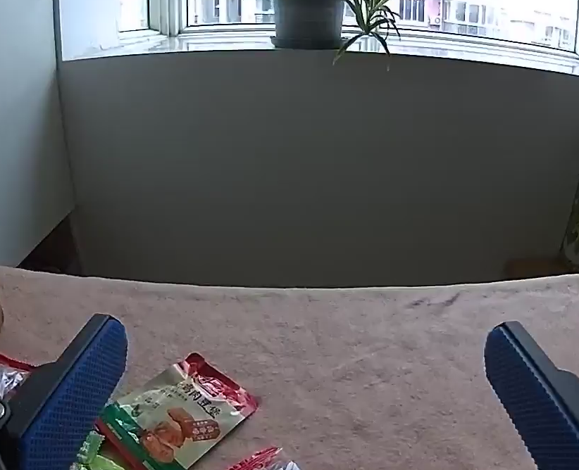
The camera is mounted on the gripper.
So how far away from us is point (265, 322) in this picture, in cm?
The camera is 37.7 centimeters from point (265, 322).

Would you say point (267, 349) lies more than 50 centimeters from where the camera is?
no

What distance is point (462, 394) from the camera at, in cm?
About 29.4 centimeters.

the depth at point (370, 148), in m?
Looks like 0.799 meters.

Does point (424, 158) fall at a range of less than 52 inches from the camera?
yes

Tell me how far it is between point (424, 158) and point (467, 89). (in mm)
Roughly 160 millimeters in a straight line.

